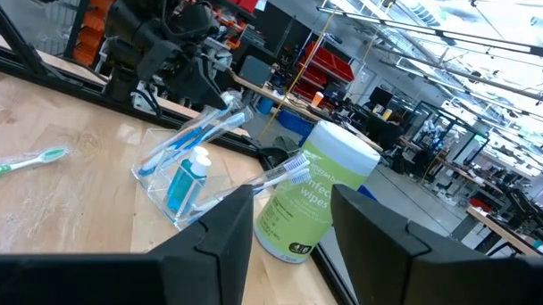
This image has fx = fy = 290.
the toothbrush at x=53, y=153 sideways distance from gripper	11.4 inches left
forward distance from the jaw tips along the approach axis to the toothbrush at x=53, y=153	10.0 inches
